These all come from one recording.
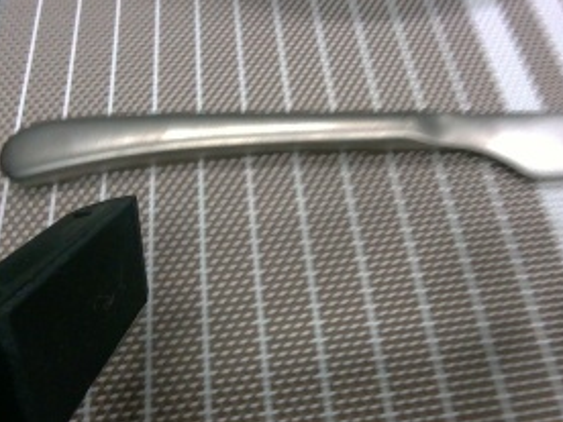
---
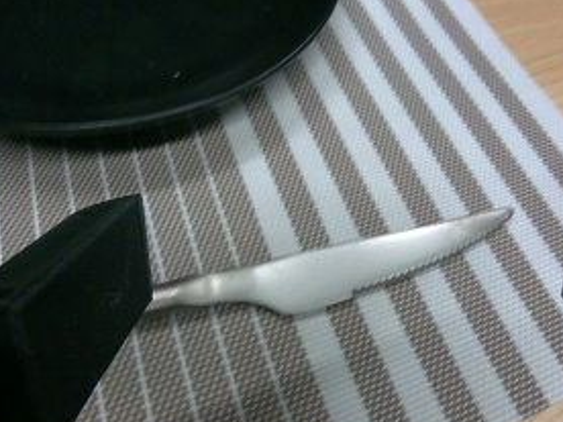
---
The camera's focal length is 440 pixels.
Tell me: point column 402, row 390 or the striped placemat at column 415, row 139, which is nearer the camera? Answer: In this photo, of point column 402, row 390 and the striped placemat at column 415, row 139, the one closer to the camera is point column 402, row 390.
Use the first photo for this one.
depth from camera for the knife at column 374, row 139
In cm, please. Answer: The distance from the camera to the knife at column 374, row 139 is 11.7 centimetres.
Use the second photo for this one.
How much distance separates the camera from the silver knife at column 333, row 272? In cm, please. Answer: As far as I can tell, the silver knife at column 333, row 272 is 15.4 centimetres from the camera.
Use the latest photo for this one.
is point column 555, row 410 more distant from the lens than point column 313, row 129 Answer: nope
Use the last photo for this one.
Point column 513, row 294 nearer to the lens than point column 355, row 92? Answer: yep
